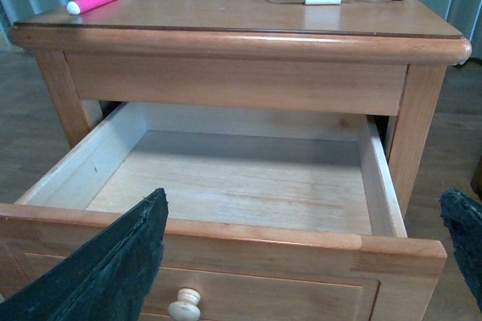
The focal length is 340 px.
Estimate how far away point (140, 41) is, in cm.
35.0
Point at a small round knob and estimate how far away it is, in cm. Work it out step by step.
Position in the image: (180, 308)
Edge pixels: (170, 304), (197, 304)
Size in pixels = 197 - 170 = 27 px
True size ~ 2.1 cm
Distance = focal length * true size / size in pixels = 340 * 2.1 / 27 = 26.4 cm
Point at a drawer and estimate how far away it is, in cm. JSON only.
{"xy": [302, 261], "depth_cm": 24.1}
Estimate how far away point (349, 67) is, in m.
0.350
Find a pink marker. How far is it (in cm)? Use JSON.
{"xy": [83, 4], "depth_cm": 41.2}
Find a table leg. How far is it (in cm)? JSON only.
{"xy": [425, 78], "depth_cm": 35.1}
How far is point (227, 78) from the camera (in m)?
0.373
